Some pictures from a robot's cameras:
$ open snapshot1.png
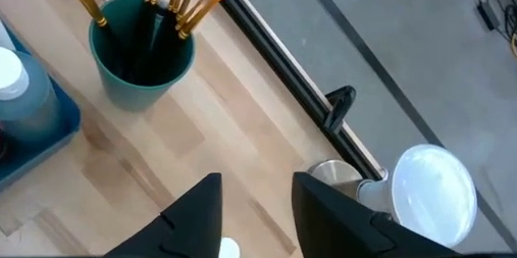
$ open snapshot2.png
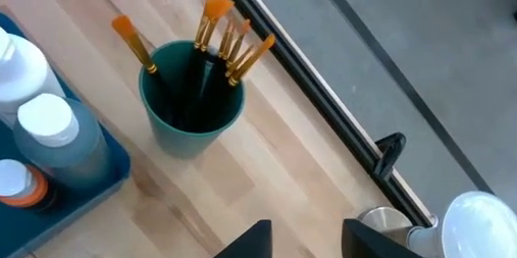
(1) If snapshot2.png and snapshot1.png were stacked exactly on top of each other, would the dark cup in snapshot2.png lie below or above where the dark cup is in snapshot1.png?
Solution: below
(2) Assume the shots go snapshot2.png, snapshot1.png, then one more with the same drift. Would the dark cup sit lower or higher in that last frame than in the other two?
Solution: higher
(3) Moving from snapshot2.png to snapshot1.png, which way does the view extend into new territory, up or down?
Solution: down
